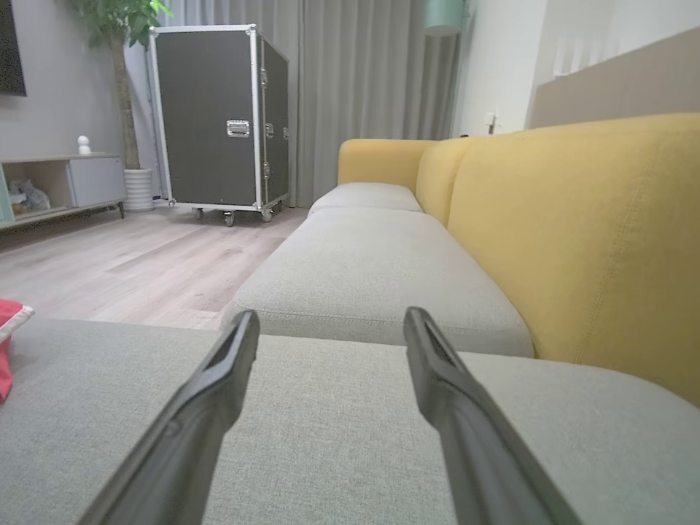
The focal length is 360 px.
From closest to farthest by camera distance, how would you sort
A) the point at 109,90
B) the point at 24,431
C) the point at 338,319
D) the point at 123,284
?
the point at 24,431 < the point at 338,319 < the point at 123,284 < the point at 109,90

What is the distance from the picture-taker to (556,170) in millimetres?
702

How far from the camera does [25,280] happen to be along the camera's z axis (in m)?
1.50

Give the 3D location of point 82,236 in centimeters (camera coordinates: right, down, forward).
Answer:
(-174.1, -17.3, 223.0)

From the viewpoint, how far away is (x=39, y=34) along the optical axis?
2.27 metres

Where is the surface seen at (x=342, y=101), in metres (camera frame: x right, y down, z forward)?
(-0.075, -1.455, 3.388)

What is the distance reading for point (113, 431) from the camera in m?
0.27

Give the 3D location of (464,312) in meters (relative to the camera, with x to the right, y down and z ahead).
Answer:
(0.200, 0.088, 0.637)

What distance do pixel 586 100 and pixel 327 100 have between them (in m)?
2.57

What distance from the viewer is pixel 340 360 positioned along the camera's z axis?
40.1 cm

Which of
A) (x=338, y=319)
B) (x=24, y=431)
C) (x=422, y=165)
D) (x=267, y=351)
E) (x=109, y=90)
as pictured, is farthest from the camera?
(x=109, y=90)

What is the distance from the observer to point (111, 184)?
2.58m

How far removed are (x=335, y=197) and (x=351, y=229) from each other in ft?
3.06

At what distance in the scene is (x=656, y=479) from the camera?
27.9 centimetres

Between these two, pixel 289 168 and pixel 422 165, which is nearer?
pixel 422 165

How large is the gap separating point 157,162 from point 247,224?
1.52 metres

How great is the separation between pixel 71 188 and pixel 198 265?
1.25m

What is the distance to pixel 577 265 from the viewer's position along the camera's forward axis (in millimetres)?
576

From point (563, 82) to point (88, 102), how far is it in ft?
10.41

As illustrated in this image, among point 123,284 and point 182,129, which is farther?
point 182,129

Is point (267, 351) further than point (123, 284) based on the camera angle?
No

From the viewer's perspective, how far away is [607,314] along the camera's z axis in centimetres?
54.2

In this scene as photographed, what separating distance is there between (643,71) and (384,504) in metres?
1.20
